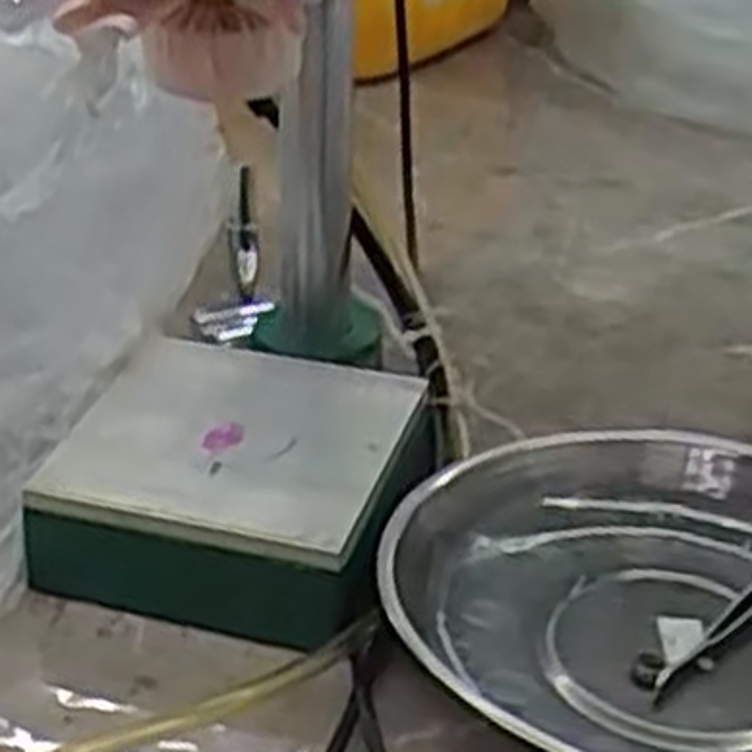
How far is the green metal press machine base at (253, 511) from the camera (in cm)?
56.9
